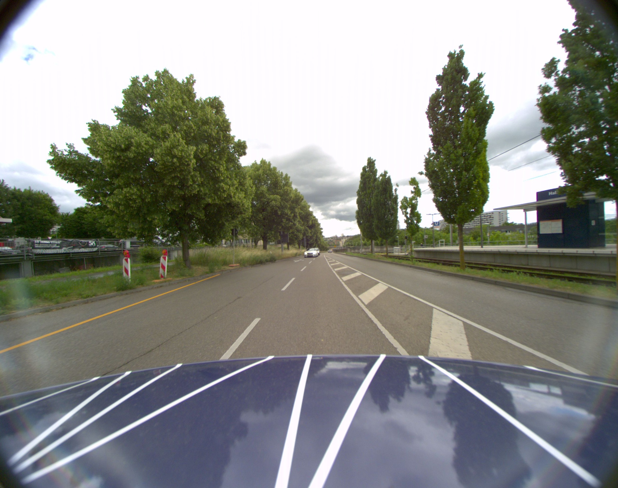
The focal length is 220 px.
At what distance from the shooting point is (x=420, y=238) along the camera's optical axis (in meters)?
56.6

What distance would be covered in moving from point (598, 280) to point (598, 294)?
3661 mm

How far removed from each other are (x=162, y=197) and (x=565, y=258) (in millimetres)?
20654

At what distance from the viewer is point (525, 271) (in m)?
12.4

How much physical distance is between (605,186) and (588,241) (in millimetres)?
9147

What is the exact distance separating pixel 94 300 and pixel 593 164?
1444cm

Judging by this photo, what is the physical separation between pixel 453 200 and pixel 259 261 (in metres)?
14.0

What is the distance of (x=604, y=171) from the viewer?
17.2ft

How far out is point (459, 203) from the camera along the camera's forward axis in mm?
10531

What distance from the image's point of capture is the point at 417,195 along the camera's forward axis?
15.9 metres

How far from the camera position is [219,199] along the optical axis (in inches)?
439

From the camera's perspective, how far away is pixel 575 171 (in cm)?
564

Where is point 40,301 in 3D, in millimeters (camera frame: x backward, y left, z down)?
(-6278, 7807, 1594)

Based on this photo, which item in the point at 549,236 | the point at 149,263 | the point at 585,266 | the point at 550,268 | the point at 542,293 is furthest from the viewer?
the point at 149,263

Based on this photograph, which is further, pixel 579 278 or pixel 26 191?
pixel 26 191

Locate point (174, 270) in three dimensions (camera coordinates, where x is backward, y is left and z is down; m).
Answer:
(-12.99, 8.11, 1.43)

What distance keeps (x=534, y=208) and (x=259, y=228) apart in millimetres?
23049

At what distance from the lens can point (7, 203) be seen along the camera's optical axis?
4024 cm

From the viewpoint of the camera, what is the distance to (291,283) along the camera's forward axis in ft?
31.9

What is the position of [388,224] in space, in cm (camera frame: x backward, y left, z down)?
(-2098, -754, -210)

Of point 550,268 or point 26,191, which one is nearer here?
point 550,268

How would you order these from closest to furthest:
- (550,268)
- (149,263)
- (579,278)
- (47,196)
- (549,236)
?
1. (579,278)
2. (550,268)
3. (549,236)
4. (149,263)
5. (47,196)

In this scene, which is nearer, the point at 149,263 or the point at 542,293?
the point at 542,293
